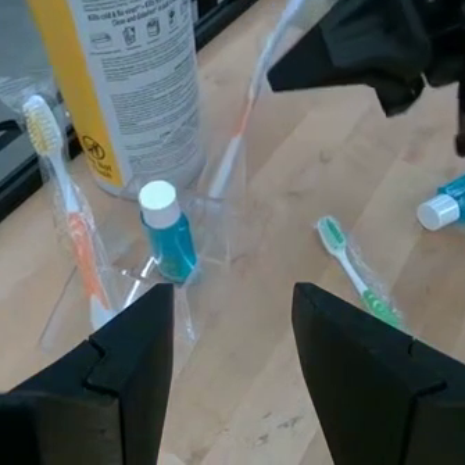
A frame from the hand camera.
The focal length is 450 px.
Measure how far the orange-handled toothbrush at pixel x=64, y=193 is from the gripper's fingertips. 6.4 in.
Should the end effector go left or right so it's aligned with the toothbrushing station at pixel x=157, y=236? Left.
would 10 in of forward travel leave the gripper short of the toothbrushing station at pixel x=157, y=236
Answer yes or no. No.
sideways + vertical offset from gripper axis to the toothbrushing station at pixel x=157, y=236 Left 1.2 in / down 2.1 in.
